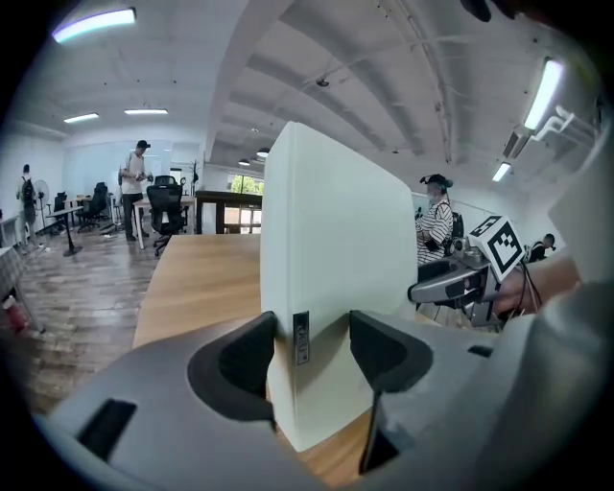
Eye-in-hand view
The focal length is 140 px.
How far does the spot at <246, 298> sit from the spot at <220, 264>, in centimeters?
24.3 cm or so.
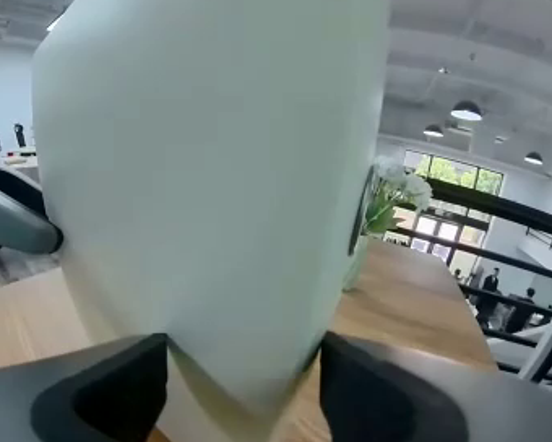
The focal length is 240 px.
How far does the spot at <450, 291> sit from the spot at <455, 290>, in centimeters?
2.9 cm or so.
